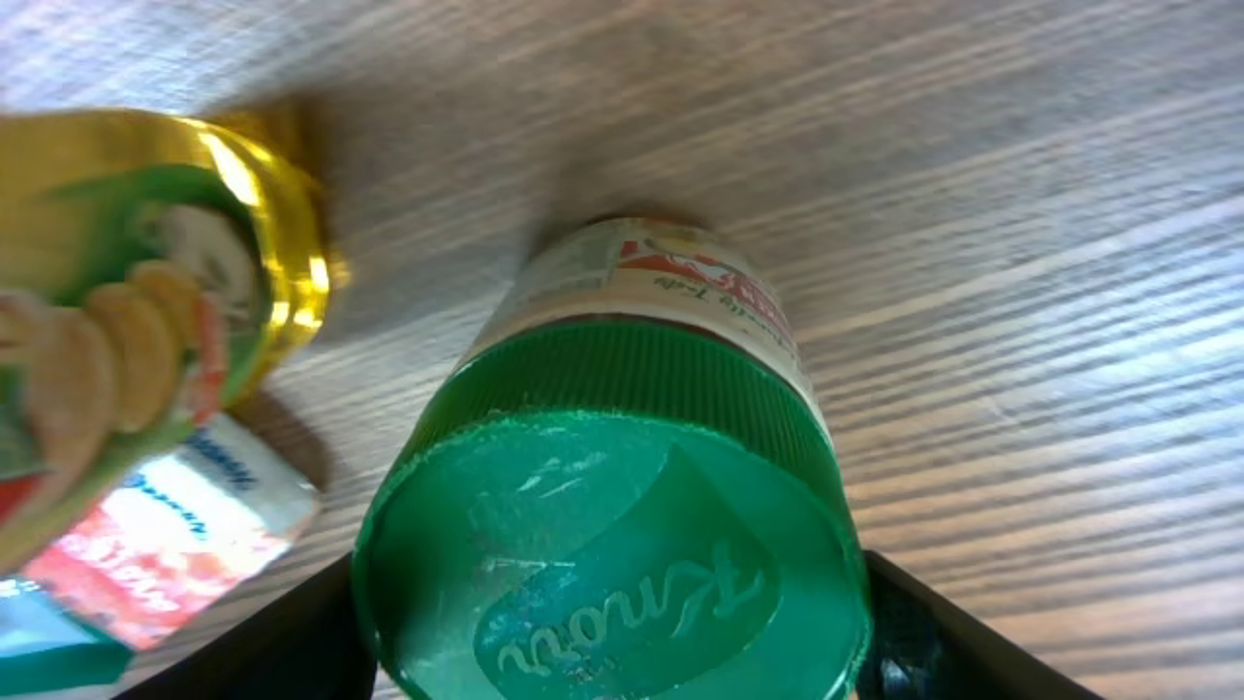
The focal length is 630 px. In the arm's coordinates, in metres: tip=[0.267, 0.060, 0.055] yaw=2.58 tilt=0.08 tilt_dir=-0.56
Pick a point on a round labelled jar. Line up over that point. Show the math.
Round labelled jar: pixel (607, 555)
Spot straight below the gripper: (614, 579)
Offset right in the image ≈ 0.000 m
Offset up in the image ≈ 0.018 m
Image right, in the arm's axes = (cos(yaw), sin(yaw)) = (cos(2.58), sin(2.58)) = (-0.846, 0.533)
Image up, in the arm's axes = (-sin(yaw), cos(yaw)) = (-0.533, -0.846)
Move = offset right × image right + offset up × image up = 0.000 × (-0.846, 0.533) + 0.018 × (-0.533, -0.846) = (-0.010, -0.015) m
Target = tip + move = (0.267, 0.060) + (-0.010, -0.015) = (0.257, 0.045) m
Distance to move = √((-0.010)² + (-0.015)²) = 0.018 m
Lined up to begin with (within 0.02 m)? 0.018 < 0.02, so yes
